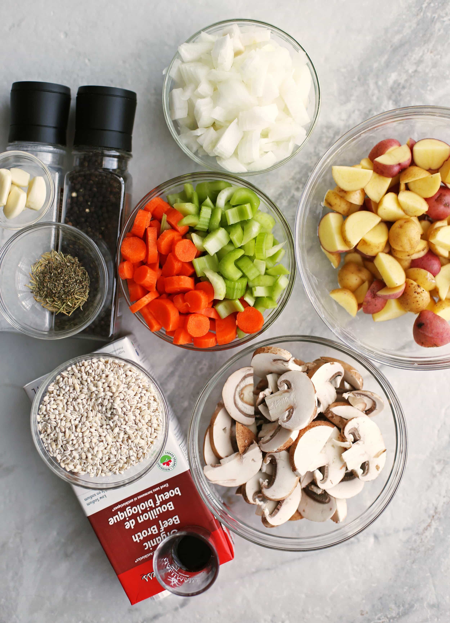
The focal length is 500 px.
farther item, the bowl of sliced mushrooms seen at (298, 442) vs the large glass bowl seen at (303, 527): the large glass bowl
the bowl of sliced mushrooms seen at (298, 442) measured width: 0.170 m
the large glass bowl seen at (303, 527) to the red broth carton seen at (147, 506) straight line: 0.133 m
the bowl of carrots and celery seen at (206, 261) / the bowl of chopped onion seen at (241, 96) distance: 0.124 m
